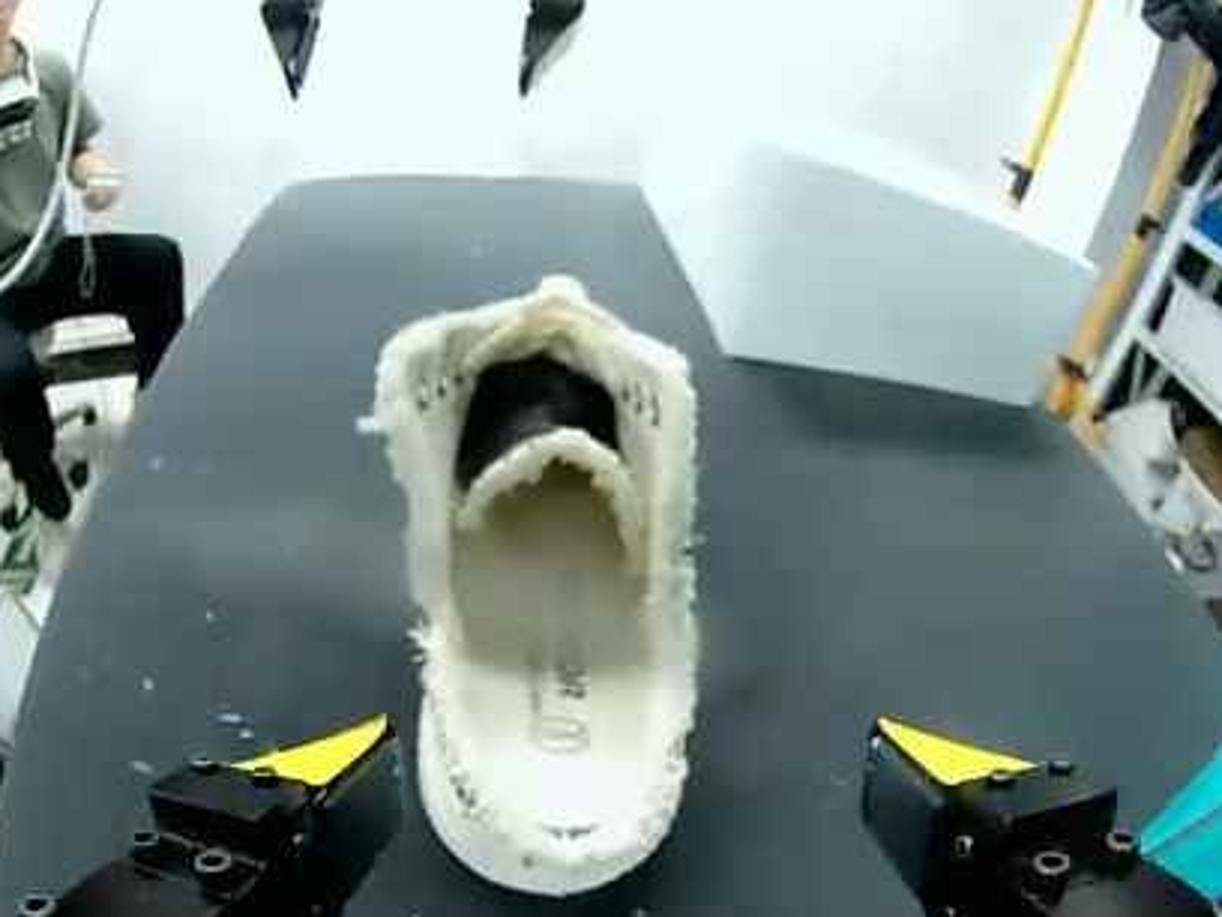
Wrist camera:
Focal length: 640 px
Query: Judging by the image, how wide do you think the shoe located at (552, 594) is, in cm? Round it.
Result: About 7 centimetres.
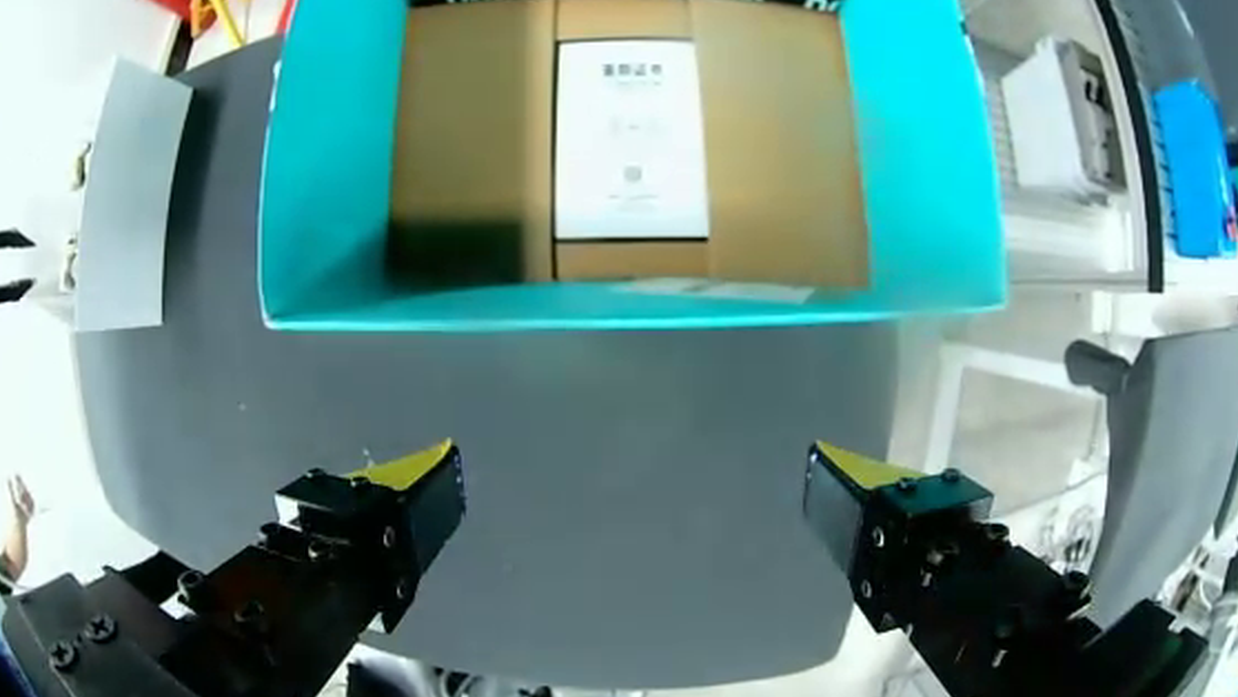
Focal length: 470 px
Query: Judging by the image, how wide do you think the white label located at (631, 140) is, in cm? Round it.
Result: About 11 centimetres.
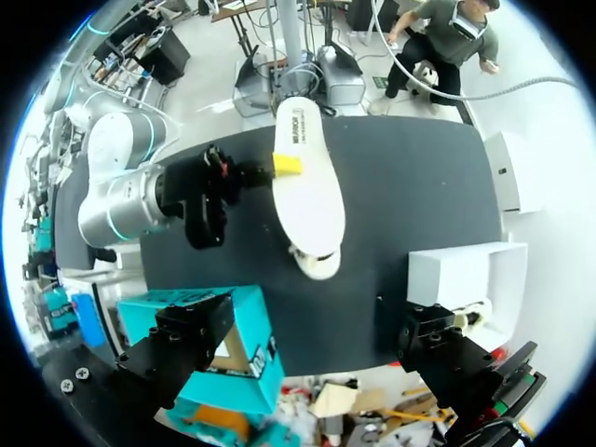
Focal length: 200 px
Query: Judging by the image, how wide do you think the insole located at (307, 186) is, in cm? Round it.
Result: About 8 centimetres.
